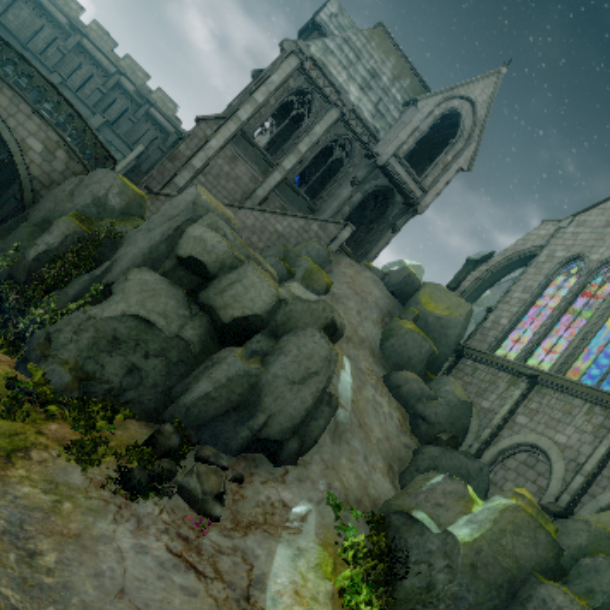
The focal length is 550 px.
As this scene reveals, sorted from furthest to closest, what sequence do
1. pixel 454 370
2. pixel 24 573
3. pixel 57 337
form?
pixel 454 370
pixel 57 337
pixel 24 573

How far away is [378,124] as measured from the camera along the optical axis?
106ft

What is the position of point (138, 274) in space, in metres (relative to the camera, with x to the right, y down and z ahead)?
(-5.05, -0.89, 17.33)

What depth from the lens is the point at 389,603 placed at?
13.2 m

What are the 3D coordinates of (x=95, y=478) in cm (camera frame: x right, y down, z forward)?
(-445, 374, 1182)

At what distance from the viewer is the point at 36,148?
79.0ft

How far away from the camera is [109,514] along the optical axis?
36.1 feet

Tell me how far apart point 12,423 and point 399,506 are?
34.2 feet

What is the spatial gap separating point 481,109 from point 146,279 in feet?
81.0

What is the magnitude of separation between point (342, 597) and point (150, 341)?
348 inches

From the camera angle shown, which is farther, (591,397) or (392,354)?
(392,354)

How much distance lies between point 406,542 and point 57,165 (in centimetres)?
2051

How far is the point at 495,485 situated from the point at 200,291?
13415mm

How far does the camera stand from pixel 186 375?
16199mm

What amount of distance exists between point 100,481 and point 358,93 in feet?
87.1

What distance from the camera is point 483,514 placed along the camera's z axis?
14.3 m

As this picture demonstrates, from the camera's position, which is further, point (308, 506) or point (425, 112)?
point (425, 112)

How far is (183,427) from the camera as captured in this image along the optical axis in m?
14.8

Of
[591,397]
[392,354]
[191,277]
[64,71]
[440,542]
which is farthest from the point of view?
[64,71]

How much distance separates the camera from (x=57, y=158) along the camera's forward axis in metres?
24.4

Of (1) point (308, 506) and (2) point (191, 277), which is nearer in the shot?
(1) point (308, 506)

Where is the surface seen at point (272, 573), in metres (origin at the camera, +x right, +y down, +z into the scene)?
(-0.70, 5.91, 11.75)

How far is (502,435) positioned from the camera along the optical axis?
2192 cm
